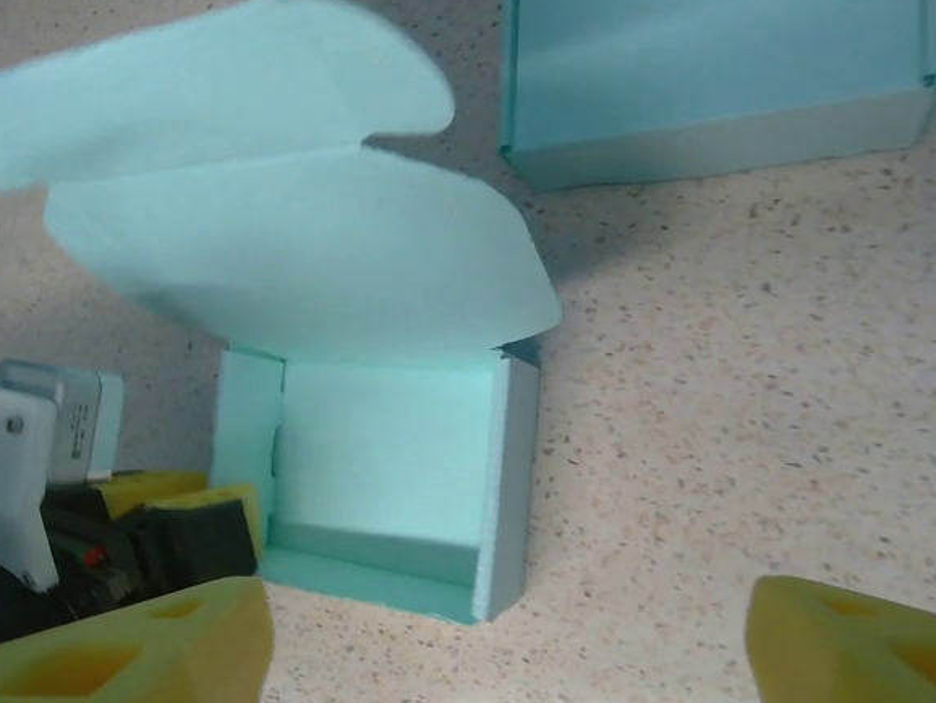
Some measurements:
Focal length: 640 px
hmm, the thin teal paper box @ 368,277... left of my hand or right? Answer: I'm going with left.
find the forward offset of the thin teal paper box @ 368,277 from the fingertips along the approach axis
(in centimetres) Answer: Approx. 15.0 centimetres.
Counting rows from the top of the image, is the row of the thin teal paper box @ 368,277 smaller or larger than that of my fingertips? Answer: The row number is smaller for the thin teal paper box @ 368,277.
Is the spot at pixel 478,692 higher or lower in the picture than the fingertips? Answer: The spot at pixel 478,692 is lower in the picture.
